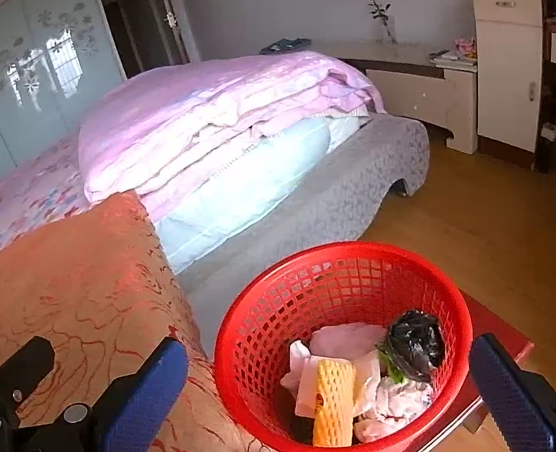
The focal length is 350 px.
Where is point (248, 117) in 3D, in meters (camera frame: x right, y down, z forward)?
(-0.082, -0.278, 0.877)

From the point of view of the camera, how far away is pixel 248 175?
885mm

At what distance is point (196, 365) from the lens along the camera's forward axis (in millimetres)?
242

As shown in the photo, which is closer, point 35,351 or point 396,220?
point 35,351

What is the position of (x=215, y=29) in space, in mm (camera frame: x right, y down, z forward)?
(-761, -2158, 3423)

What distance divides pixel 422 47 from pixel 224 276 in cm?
157.8

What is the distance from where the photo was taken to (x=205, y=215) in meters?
0.851

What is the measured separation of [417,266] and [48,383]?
1.116 ft

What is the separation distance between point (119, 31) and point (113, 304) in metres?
4.393

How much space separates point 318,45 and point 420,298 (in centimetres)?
231.2

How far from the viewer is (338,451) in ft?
0.605

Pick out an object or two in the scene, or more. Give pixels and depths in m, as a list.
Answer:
- black bag (416, 345): 0.253 m
- basket (246, 353): 0.305 m
- yellow foam sleeve (333, 402): 0.249 m

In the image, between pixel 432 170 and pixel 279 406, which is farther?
pixel 432 170

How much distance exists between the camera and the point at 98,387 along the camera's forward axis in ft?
0.712

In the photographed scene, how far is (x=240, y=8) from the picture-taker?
2.848 m

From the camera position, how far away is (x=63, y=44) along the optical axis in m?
2.722

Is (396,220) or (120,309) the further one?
(396,220)

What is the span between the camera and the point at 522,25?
859 mm
